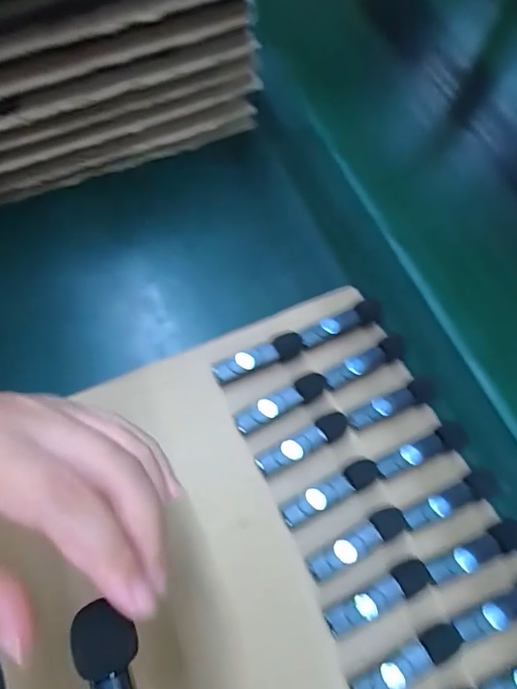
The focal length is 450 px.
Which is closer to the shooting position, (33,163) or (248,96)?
(33,163)

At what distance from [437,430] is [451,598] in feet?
0.321

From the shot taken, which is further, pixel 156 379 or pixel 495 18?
pixel 495 18

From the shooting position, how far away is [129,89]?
0.365 metres

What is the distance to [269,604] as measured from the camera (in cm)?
25.6

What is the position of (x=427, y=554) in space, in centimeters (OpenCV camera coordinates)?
(10.1, 12.6, 26.7)

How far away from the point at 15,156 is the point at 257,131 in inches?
8.59

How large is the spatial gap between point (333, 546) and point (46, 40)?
382mm

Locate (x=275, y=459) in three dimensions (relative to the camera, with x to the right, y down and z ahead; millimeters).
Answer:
(11, 73, 282)

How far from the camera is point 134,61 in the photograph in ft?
1.146

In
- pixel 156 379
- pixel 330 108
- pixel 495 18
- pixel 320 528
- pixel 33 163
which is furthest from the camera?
pixel 330 108

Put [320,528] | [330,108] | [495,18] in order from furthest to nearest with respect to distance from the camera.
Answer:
[330,108], [495,18], [320,528]

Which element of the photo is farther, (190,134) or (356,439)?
(190,134)

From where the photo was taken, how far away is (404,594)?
25.4cm

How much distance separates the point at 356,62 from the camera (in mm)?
1150

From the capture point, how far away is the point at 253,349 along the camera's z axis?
12.17 inches

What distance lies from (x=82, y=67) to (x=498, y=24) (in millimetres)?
582

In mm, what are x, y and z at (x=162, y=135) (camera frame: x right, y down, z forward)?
(-86, -187, 412)

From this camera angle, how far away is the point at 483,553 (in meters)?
0.267

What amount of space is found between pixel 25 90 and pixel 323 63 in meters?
1.043

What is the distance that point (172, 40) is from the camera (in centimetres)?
34.8

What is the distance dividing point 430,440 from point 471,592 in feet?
0.293

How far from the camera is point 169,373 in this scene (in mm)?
310
